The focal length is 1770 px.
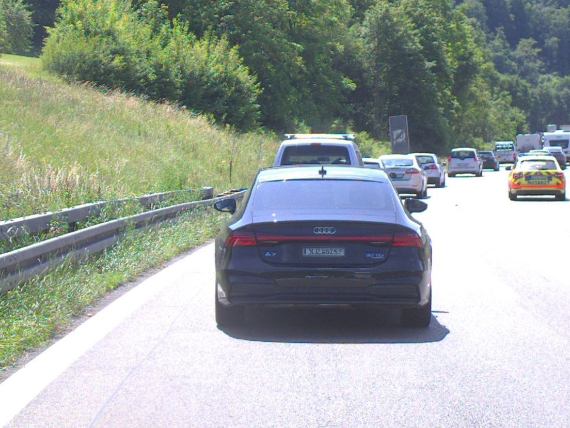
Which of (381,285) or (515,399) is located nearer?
(515,399)

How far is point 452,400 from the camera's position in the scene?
11.3 meters

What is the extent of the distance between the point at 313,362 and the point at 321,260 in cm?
135

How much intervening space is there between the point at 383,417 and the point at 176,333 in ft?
16.4

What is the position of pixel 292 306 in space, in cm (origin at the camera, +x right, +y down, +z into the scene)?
(6, 73, 1418)

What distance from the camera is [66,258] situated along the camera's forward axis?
17.7 metres

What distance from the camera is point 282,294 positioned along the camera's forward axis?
46.8ft

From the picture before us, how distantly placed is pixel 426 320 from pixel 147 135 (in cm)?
4206

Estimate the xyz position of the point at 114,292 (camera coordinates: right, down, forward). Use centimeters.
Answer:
(-176, 80, 1824)

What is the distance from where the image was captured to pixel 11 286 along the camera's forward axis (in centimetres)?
1278

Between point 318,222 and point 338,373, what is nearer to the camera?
point 338,373

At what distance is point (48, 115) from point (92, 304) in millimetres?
33727

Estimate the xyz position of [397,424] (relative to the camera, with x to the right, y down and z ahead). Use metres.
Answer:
(0.65, 1.20, 10.19)

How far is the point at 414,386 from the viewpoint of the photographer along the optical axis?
466 inches

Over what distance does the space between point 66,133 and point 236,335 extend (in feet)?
115

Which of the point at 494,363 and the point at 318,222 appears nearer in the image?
the point at 494,363

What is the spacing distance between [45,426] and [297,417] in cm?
149

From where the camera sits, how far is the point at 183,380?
12.1 metres

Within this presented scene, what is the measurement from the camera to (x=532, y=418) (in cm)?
1040

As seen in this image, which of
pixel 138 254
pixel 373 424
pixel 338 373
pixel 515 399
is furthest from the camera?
pixel 138 254

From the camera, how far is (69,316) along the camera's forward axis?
48.1 feet

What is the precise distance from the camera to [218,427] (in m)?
10.0

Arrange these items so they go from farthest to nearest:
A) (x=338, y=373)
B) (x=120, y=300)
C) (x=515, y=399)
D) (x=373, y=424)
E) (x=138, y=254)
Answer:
(x=138, y=254) > (x=120, y=300) > (x=338, y=373) > (x=515, y=399) > (x=373, y=424)
